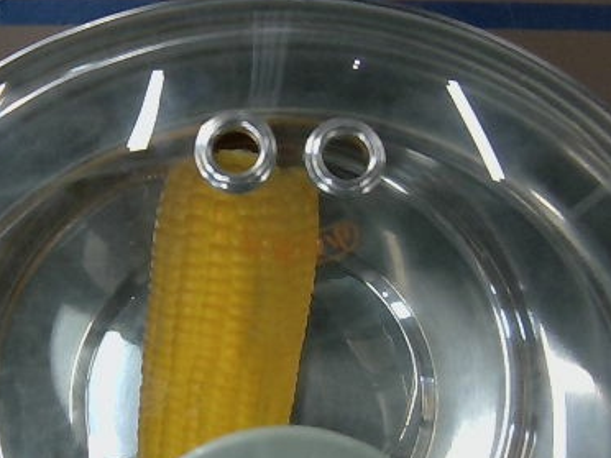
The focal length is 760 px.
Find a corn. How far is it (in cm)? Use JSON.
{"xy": [232, 335], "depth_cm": 22.2}
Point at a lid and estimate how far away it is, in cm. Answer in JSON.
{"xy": [552, 335], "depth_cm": 23.8}
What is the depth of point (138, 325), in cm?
27.0
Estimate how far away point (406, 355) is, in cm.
28.3
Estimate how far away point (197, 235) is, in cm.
21.8
